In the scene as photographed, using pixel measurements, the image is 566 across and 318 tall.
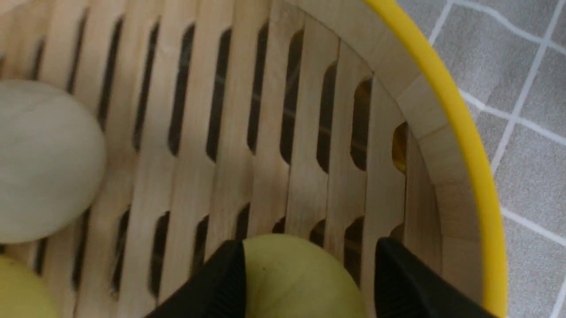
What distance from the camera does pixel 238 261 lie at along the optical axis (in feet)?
0.350

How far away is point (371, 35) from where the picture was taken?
143 mm

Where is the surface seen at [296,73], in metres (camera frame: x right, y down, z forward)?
(0.002, -0.039, 0.166)

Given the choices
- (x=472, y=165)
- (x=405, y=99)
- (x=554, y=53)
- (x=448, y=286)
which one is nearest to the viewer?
(x=448, y=286)

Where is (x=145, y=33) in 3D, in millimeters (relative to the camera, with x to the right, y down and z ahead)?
(-61, -55, 167)

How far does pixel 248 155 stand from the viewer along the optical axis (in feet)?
0.527

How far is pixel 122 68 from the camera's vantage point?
165 millimetres

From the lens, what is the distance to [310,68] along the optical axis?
0.165 meters

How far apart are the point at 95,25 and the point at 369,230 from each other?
0.139 m

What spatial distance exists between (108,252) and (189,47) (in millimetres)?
88

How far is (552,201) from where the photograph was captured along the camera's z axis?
18.6 centimetres

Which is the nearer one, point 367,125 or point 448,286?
point 448,286

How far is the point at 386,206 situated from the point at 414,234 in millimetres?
15

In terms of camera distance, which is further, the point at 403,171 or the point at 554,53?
the point at 554,53

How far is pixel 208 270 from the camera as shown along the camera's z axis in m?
0.096

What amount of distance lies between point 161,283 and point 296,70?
10.0 centimetres

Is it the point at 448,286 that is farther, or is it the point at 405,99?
the point at 405,99

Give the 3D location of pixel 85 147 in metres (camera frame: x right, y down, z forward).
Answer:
(-0.077, -0.007, 0.150)

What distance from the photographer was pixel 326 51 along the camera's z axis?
16.5 centimetres

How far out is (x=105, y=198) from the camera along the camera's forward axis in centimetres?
15.8

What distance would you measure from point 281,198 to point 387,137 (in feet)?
0.157

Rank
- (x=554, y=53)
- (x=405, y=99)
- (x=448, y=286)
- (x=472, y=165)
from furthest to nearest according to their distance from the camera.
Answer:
1. (x=554, y=53)
2. (x=405, y=99)
3. (x=472, y=165)
4. (x=448, y=286)
